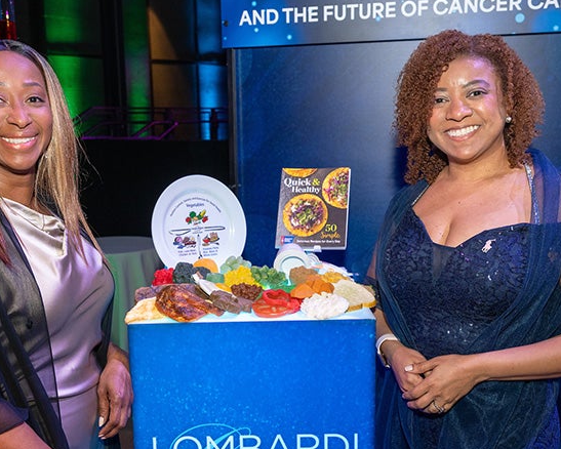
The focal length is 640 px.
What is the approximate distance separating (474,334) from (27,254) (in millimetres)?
1006

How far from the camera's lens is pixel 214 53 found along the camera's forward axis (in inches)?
550

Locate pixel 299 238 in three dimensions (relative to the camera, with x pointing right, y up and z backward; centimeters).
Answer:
(5, -4, -183)

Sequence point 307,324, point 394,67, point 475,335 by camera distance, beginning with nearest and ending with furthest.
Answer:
point 307,324, point 475,335, point 394,67

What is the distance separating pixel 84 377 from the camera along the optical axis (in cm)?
137

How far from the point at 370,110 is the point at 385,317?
33.1 inches

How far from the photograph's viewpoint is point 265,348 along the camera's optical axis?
1.27 meters

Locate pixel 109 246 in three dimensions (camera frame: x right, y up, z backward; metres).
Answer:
(-1.05, -0.14, -3.90)

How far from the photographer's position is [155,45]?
41.9 ft

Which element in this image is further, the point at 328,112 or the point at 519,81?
the point at 328,112

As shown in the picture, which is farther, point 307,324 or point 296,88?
point 296,88

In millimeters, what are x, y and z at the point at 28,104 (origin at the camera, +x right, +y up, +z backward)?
(-516, 247, -1300)

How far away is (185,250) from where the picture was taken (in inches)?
65.2

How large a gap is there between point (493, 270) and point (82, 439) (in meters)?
0.98

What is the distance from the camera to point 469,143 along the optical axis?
1.54 m

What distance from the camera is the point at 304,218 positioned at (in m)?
1.84

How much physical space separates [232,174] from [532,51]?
3.53 ft

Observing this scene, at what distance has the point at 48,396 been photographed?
125cm

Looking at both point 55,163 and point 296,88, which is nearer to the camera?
point 55,163

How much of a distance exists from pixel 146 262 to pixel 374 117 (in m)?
2.05

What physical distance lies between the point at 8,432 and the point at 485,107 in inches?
48.4

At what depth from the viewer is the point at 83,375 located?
137cm

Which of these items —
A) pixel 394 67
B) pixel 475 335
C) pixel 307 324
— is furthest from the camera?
pixel 394 67
